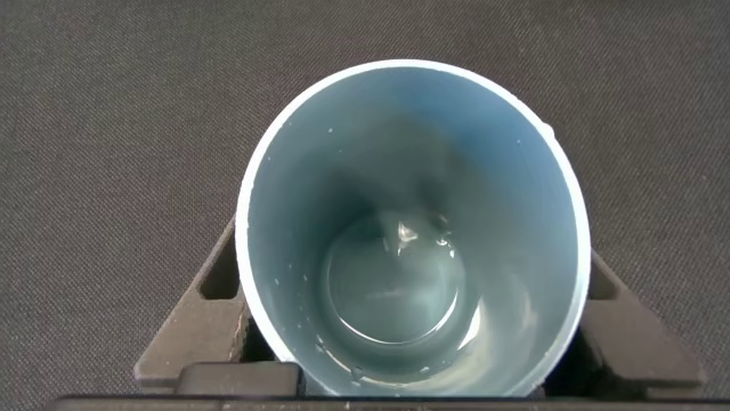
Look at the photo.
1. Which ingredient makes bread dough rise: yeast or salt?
Yeast
2. please estimate depth for the spot at pixel (22,136)
Round it. Answer in a sentence.
The depth is 8 in.
3. What's the depth of the spot at pixel (200,313) in this frame? Round it. Answer in a sentence.
It's roughly 3 in from the lens.
4. How far off is the teal-green cup at (412,228) from whoever took this picture? Round it. Tell me briefly.
6 in, roughly.
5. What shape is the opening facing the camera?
Round
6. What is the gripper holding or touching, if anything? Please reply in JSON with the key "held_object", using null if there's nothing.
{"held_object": "blue cup"}
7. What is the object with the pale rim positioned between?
Between the gripper's jaws
